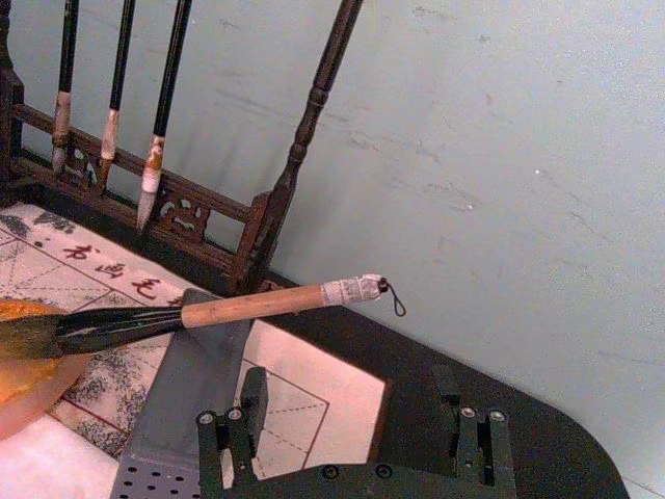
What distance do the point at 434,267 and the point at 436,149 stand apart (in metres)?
0.118

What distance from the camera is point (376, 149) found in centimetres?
38.9

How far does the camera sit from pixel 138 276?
36.6 cm

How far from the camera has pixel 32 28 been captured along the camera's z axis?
446 mm

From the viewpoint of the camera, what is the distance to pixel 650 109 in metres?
0.318

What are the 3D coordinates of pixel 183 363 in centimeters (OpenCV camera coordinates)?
(-8.0, 6.2, 22.2)

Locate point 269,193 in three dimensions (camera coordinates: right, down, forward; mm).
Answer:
(-45, -42, 305)

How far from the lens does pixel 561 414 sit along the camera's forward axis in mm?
420

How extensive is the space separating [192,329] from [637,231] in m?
0.370

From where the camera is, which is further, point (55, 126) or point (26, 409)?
point (55, 126)

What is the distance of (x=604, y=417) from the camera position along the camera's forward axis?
41.8cm

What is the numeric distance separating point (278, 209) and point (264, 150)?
140 mm

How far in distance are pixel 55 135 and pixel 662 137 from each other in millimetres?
477

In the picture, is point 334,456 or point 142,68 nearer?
point 334,456

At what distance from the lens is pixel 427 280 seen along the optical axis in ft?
1.383

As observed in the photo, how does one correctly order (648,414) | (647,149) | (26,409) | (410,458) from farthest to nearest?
(648,414) → (647,149) → (410,458) → (26,409)

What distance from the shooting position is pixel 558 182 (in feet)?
1.166

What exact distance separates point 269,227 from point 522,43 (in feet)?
0.820

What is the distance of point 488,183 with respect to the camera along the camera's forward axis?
0.372 meters

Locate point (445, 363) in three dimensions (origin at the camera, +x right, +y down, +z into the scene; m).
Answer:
(0.119, 0.118, 0.424)

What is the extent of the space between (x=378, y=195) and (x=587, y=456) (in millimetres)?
313

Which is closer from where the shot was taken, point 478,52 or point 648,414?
point 478,52

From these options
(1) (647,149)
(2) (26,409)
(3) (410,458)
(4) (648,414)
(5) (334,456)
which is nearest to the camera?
(2) (26,409)
